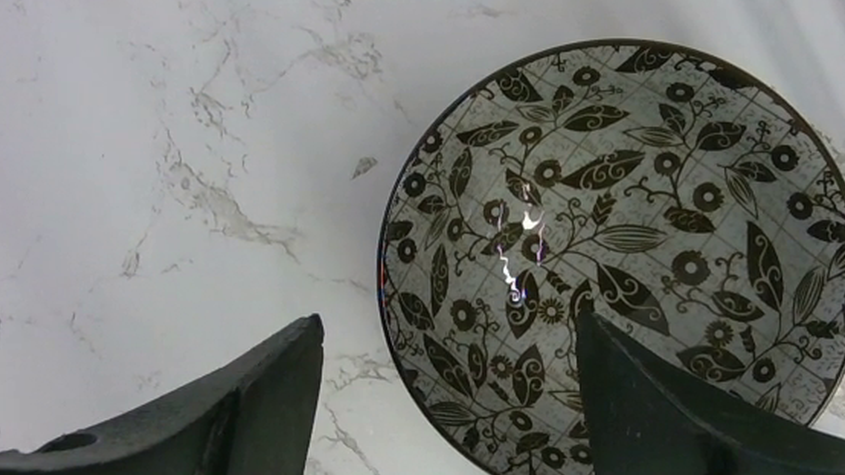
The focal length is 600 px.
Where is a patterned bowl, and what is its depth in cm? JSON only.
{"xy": [630, 179], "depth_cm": 18.7}
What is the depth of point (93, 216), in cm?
25.7
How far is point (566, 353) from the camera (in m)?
0.192
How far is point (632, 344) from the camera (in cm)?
12.1
